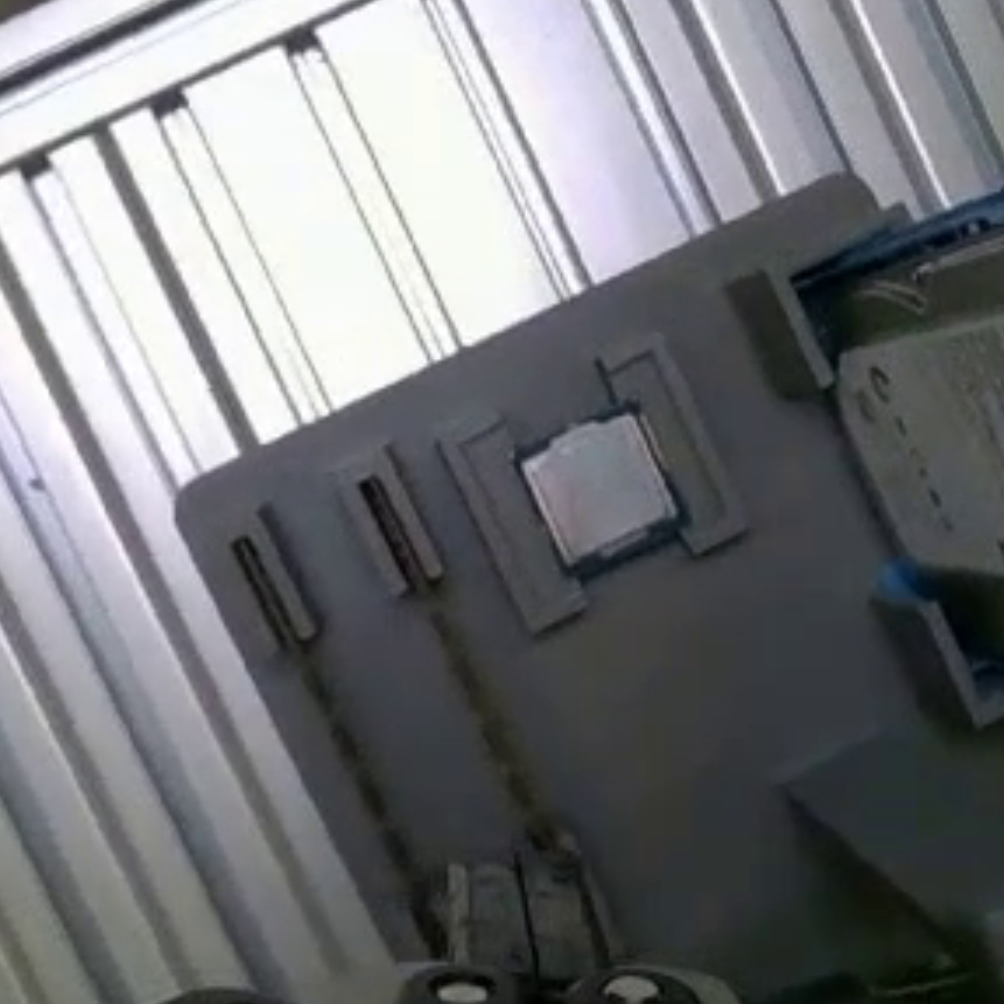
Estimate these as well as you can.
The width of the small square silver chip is 3.2 centimeters.
